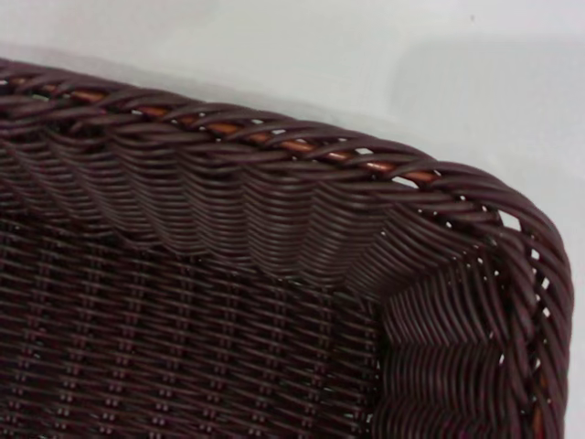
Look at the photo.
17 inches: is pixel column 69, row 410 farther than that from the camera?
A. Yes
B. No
B.
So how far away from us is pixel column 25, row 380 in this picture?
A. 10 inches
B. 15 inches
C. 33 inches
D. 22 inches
A.
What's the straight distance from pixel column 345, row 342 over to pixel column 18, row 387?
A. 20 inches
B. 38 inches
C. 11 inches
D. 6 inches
D.
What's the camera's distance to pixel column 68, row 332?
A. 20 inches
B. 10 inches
B.
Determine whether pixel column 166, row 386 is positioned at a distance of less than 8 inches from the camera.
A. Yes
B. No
B.
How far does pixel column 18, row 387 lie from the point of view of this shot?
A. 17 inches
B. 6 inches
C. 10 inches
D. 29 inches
C.
